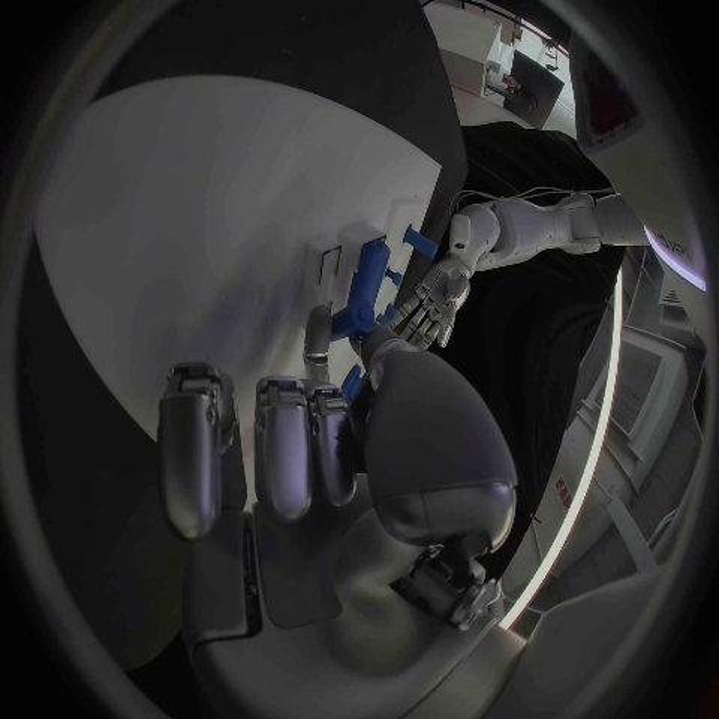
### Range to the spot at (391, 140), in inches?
4.8 in

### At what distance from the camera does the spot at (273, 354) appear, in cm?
13.4 cm

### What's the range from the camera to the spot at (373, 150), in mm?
114 mm

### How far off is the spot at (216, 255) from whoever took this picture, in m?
0.066 m

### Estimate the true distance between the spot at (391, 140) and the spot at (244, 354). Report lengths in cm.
16.7 cm

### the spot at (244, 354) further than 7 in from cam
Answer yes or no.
No

